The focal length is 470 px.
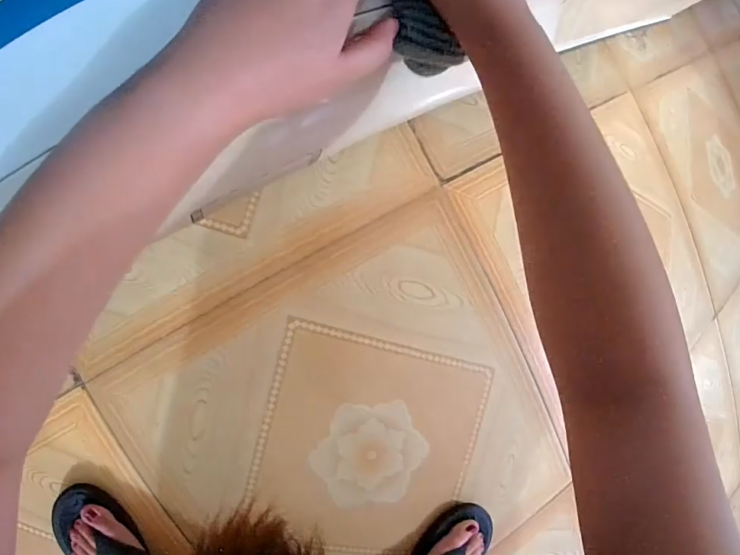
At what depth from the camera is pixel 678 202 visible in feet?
2.42

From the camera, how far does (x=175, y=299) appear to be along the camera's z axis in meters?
0.47

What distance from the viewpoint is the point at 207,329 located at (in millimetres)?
480

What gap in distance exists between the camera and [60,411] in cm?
42.4

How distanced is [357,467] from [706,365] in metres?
0.70

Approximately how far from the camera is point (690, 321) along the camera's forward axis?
0.73 metres

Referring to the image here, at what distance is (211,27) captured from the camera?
7.16 inches

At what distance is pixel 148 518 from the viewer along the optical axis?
0.44m

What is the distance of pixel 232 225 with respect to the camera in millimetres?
496

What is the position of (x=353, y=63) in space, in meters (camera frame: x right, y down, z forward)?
(-0.007, -0.106, 0.215)

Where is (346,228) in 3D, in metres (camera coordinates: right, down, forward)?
(-0.027, -0.057, 0.539)

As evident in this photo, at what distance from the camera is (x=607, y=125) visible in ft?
2.28

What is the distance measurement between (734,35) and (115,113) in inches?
58.39

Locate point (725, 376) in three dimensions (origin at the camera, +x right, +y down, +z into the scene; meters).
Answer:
(0.729, 0.197, 0.742)
